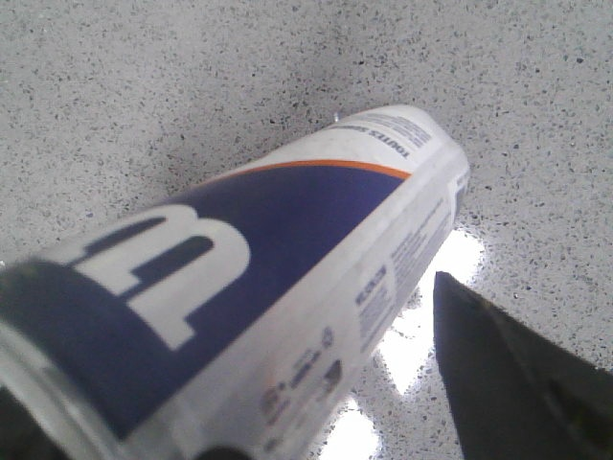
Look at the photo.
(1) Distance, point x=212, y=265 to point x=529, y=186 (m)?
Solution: About 0.224 meters apart.
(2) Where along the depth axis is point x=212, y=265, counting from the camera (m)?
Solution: About 0.080 meters from the camera.
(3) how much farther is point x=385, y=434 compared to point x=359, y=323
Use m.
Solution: 0.138 meters, approximately.
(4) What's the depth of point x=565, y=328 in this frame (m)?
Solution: I'd say 0.250 meters.
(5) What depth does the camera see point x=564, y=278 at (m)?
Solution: I'd say 0.251 meters.
